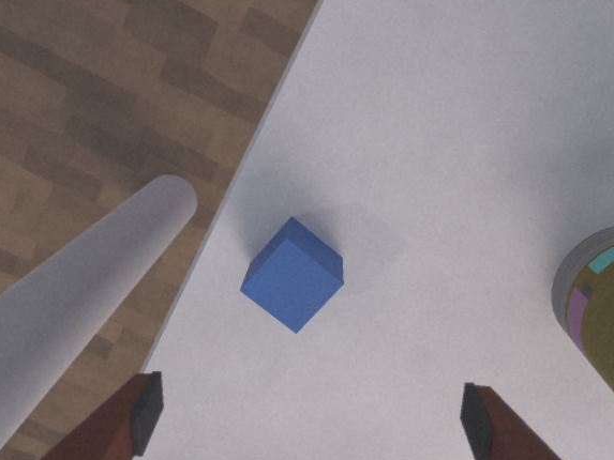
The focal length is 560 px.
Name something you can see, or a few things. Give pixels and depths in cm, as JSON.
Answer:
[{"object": "block", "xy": [294, 275], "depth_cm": 20.9}]

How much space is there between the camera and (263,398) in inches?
10.23

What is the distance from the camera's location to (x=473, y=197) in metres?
0.225

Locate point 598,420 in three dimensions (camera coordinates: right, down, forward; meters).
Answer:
(0.135, 0.088, 0.256)

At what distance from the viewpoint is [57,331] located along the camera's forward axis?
0.483 m

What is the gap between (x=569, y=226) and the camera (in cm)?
22.7

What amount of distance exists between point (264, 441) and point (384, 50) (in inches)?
7.30

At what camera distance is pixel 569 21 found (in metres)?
0.203

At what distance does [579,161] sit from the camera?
21.9cm

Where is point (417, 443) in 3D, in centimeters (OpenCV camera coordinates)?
(5.2, 10.2, 26.4)

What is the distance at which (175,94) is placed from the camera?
907 millimetres

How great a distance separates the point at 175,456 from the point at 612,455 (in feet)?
0.685

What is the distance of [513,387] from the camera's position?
252 mm
